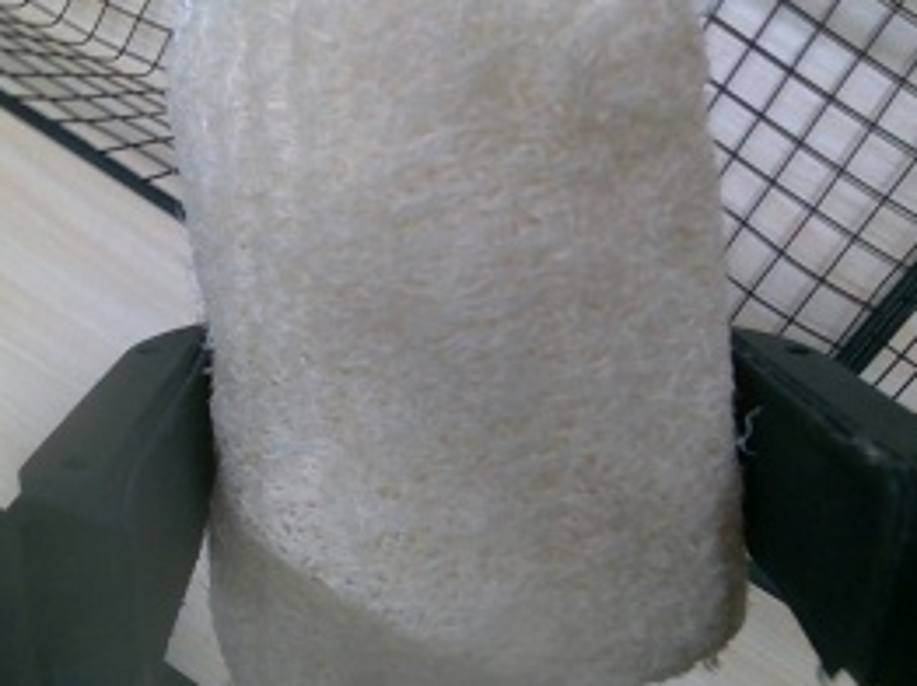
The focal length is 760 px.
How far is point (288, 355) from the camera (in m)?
0.075
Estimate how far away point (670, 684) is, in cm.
24.9
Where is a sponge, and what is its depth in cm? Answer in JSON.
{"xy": [453, 190], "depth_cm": 7.0}
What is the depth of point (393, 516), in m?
0.076
